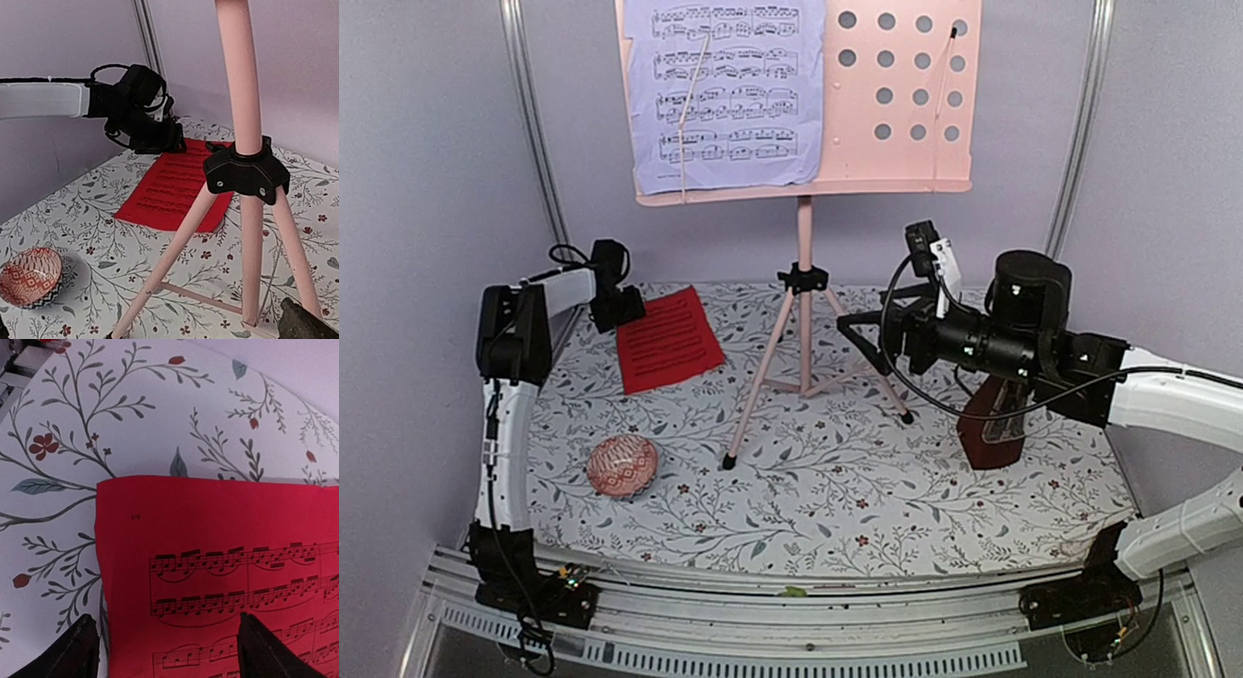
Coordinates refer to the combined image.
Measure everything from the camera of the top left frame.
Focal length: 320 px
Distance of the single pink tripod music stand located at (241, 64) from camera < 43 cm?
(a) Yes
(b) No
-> (a) Yes
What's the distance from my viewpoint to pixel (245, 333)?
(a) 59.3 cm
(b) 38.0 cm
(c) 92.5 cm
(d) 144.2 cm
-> (b) 38.0 cm
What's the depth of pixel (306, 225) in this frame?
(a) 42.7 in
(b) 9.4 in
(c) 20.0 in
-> (c) 20.0 in
